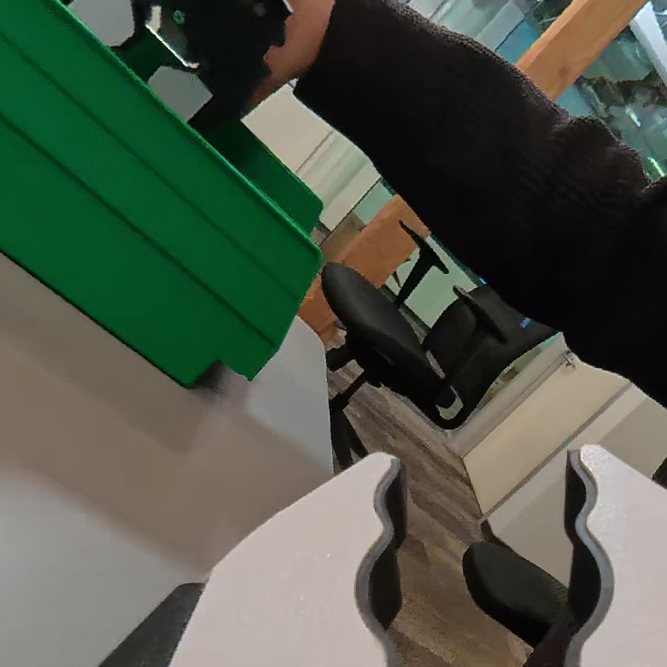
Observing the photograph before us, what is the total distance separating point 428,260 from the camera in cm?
252.1

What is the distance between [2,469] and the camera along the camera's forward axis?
0.793ft

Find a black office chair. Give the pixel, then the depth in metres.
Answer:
[384, 344], 2.037 metres

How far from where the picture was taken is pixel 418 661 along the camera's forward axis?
70.58 inches

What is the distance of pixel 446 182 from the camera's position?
452mm

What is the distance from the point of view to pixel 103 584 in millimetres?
225

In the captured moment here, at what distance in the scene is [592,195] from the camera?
1.402 feet

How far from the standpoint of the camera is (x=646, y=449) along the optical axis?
2989 millimetres
